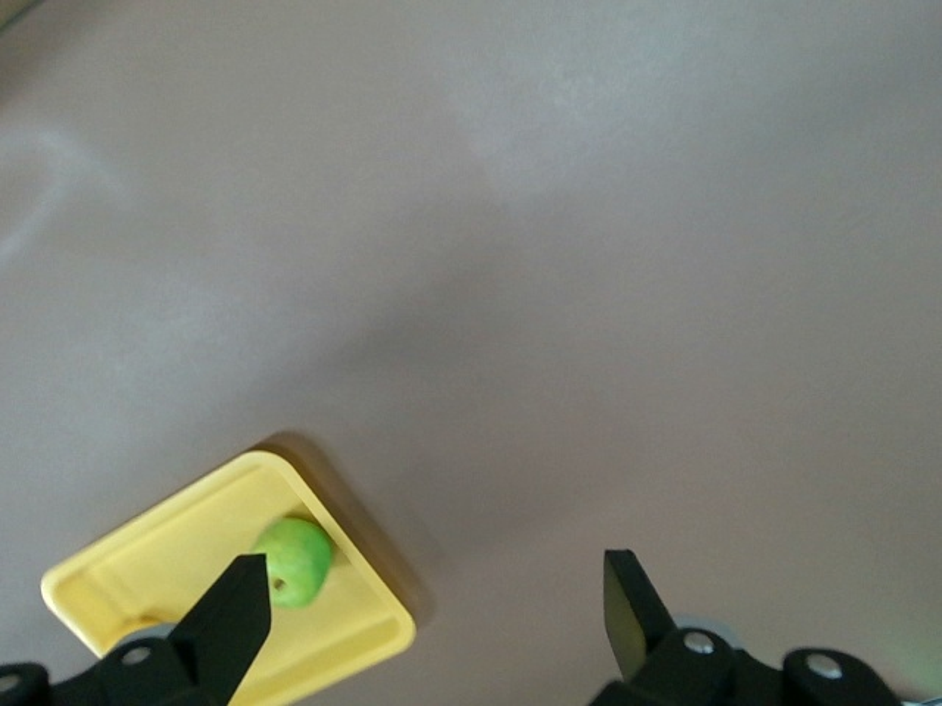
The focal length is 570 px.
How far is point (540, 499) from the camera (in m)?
0.559
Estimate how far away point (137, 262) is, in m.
0.508
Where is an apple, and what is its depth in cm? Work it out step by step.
Location: (302, 559)
Endpoints: (281, 518), (313, 600)
Size in pixels = √((313 − 281)² + (600 − 518)²) = 88 px
True size ≈ 8.4 cm
Distance from the camera = focal length × true size ÷ size in pixels = 570 × 8.4 ÷ 88 = 54.4 cm
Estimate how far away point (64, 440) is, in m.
0.573
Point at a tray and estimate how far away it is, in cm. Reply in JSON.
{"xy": [162, 567], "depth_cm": 61.1}
